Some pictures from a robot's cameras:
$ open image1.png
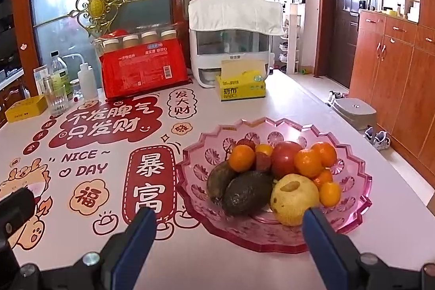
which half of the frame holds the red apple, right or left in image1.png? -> right
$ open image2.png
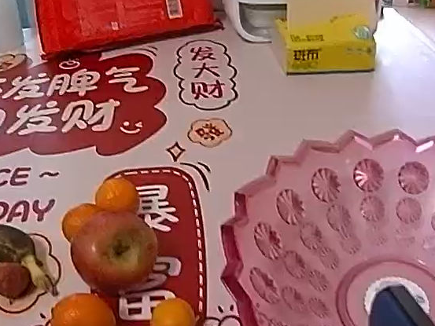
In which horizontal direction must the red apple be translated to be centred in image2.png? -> right
